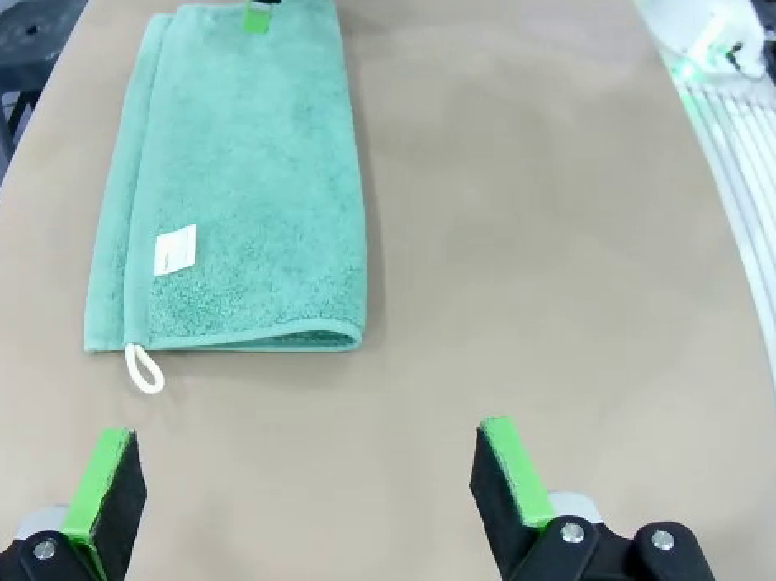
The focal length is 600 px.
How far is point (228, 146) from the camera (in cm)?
44.3
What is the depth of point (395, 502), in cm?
31.7
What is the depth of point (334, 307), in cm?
35.0
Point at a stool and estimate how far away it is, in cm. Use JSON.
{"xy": [28, 37], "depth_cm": 123.4}
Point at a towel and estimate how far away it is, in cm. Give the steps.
Location: (233, 197)
Edges: (102, 205), (359, 173)
Span in pixels = sqrt((359 - 102)^2 + (205 - 173)^2) = 259 px
Real span ≈ 18.6 cm
Distance = focal length * real span / span in pixels = 600 * 18.6 / 259 = 43.1 cm
